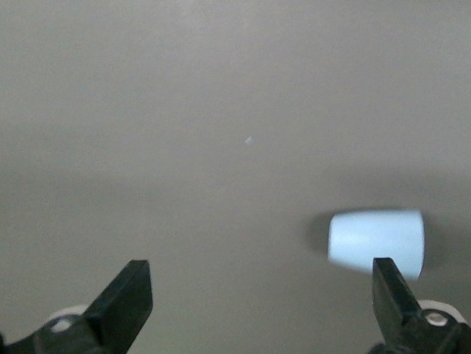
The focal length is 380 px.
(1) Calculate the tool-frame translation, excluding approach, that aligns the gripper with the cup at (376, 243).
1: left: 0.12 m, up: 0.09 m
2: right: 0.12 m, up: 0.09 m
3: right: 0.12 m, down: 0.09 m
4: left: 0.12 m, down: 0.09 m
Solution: 3
